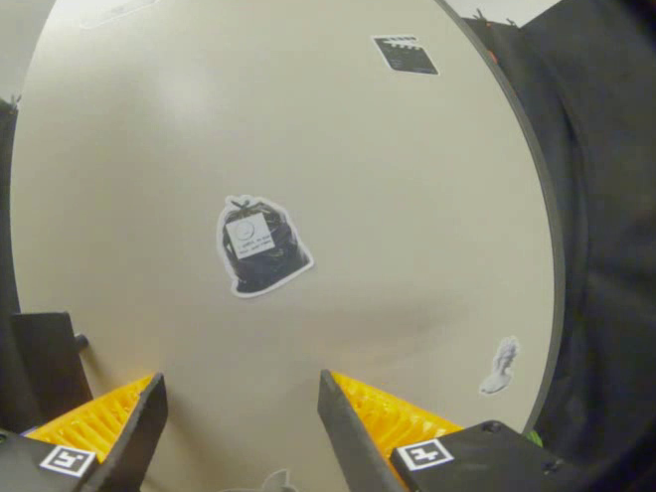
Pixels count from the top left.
When you look at this photo, can you tell me which of the two, the surface at (428, 180) or the surface at (242, 377), is positioned farther away from the camera that took it?
Answer:
The surface at (428, 180) sits farther back.
Depth estimate for the surface at (329, 342), please. No need to be exact.
Answer:
Its depth is about 16 cm.
Please tell me the depth of the surface at (405, 385) as seen from the camera. No need to be exact.
Answer:
17 cm, roughly.
How far away does the surface at (186, 217) sit from the point where this was shot? No need to be exact.
Answer:
I'd estimate 16 cm.
What's the depth to the surface at (63, 149)? No need to be exact.
Answer:
It's 15 cm away.
The surface at (271, 444) is how far from the camera? No need to be exact.
Answer:
It's roughly 15 cm from the lens.
Give an estimate of the distance between the surface at (271, 444) and the surface at (63, 149). No need to be exact.
Answer:
About 25 cm apart.
